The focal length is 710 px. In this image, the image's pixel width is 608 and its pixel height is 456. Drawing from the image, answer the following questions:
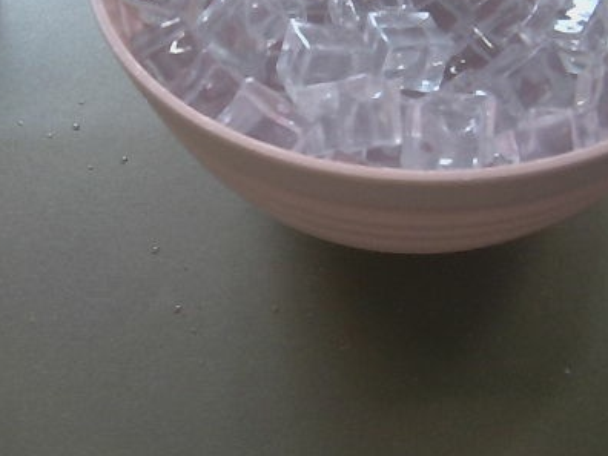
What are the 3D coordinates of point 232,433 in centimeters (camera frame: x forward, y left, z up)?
(23.2, 2.3, -6.5)

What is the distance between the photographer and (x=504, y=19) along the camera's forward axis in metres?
0.254

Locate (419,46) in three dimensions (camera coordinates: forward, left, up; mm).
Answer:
(230, -38, 59)

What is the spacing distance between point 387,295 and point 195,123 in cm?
10.9

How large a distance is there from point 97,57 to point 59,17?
38 millimetres

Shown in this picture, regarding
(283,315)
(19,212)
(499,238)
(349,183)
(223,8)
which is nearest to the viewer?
(349,183)

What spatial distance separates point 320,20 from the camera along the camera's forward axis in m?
0.244

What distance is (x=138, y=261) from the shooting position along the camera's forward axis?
0.268m

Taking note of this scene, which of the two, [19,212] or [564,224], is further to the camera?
[19,212]

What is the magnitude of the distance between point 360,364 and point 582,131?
0.102 metres

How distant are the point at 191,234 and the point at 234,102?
8.7cm

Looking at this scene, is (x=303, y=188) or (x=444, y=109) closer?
(x=303, y=188)

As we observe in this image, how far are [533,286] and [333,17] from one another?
116mm

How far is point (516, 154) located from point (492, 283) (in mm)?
63

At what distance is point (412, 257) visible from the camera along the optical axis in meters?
0.259

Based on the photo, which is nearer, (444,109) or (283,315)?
(444,109)

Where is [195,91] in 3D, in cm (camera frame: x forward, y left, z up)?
(21.2, 3.2, 4.1)

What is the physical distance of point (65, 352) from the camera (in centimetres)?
25.1

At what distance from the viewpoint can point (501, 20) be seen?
10.02 inches

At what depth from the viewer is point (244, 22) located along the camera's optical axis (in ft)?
0.746

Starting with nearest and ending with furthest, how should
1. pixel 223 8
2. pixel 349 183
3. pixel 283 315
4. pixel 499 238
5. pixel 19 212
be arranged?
pixel 349 183 < pixel 499 238 < pixel 223 8 < pixel 283 315 < pixel 19 212

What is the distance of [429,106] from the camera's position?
0.693 feet

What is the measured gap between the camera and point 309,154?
201 millimetres
